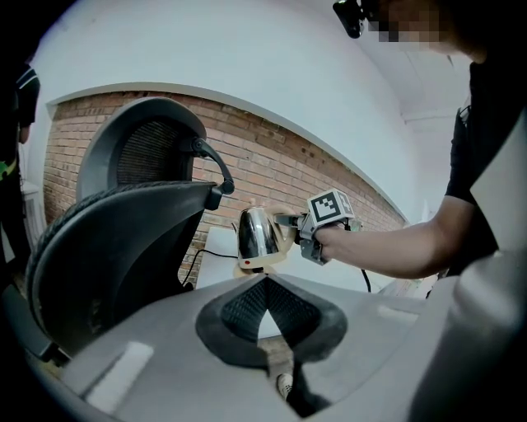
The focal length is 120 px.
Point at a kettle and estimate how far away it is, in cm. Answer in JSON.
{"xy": [264, 245], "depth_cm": 33.5}
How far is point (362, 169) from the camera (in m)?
0.856
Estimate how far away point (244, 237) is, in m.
0.348
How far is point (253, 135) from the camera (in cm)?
66.8
